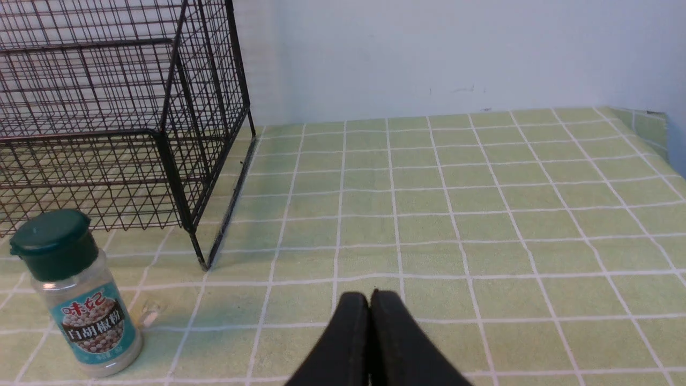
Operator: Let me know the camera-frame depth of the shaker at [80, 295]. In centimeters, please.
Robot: about 26.9 centimeters
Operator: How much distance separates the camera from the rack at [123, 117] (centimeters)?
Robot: about 57.0 centimeters
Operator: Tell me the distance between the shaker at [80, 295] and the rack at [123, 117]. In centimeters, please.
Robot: about 35.6 centimeters
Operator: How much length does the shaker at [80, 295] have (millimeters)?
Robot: about 106 millimeters
